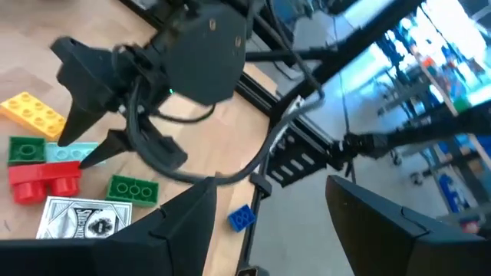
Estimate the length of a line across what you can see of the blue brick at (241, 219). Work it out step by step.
Real size: about 3.1 cm
Endpoints: (236, 211), (246, 226)
Size in pixels = sqrt((246 - 236)^2 + (226 - 211)^2) = 18 px
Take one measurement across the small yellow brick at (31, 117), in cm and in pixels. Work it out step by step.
Real size: about 3.6 cm
Endpoints: (25, 127), (41, 102)
Size in pixels = sqrt((41 - 25)^2 + (127 - 102)^2) = 30 px
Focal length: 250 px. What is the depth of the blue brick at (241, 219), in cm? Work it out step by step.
Distance = focal length * real size / size in pixels = 250 * 3.1 / 18 = 43.1 cm
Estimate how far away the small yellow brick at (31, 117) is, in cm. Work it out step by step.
Distance = focal length * real size / size in pixels = 250 * 3.6 / 30 = 30.0 cm
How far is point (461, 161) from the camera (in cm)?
314.8
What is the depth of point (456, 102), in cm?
336.0
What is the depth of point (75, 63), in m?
0.19
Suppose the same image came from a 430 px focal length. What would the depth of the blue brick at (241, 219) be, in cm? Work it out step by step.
Distance = focal length * real size / size in pixels = 430 * 3.1 / 18 = 74.1 cm
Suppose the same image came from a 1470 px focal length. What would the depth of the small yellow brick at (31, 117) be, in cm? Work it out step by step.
Distance = focal length * real size / size in pixels = 1470 * 3.6 / 30 = 176.4 cm
